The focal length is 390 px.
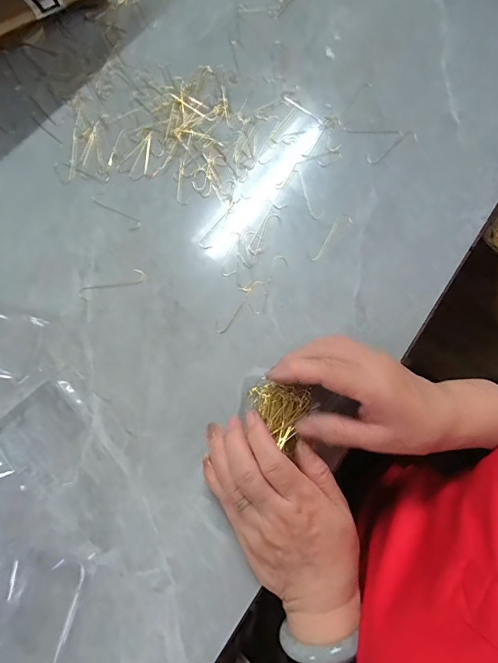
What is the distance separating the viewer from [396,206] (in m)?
0.392

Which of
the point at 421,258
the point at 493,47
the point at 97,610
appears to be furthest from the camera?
the point at 493,47

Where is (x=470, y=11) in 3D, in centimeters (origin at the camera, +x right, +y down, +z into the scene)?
(27.4, -39.6, 47.2)

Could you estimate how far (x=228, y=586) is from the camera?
0.993ft

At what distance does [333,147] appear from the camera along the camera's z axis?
418mm

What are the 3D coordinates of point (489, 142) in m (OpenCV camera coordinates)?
(0.264, -0.208, 0.420)

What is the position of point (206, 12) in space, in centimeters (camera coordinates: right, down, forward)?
(-5.2, -39.9, 49.0)

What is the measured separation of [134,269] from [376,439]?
0.877 ft

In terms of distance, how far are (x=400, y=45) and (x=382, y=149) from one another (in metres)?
0.151

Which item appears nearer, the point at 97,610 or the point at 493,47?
the point at 97,610

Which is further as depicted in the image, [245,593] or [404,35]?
[404,35]

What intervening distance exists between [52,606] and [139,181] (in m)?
0.386

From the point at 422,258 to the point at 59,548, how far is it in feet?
1.313

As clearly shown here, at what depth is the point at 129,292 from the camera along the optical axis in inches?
15.00

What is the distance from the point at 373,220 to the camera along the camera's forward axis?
38.6cm

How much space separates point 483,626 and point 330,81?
500 millimetres

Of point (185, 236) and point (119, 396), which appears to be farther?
point (185, 236)

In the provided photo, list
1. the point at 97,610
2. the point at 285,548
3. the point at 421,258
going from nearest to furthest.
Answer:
1. the point at 285,548
2. the point at 97,610
3. the point at 421,258

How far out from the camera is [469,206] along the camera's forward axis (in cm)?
39.0

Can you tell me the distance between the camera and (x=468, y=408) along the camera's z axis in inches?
11.59

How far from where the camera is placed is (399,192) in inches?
15.68

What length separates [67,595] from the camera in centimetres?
31.1

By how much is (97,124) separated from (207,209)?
170 mm
